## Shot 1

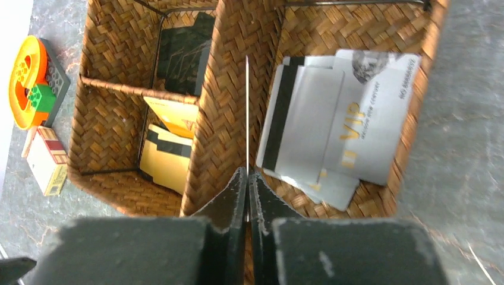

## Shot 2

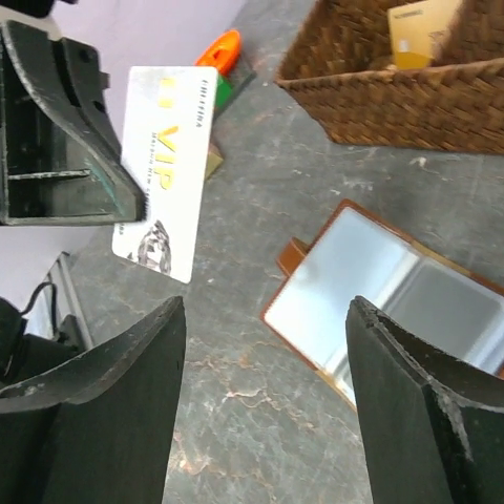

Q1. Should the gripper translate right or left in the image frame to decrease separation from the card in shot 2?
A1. Left.

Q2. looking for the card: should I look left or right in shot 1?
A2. Right.

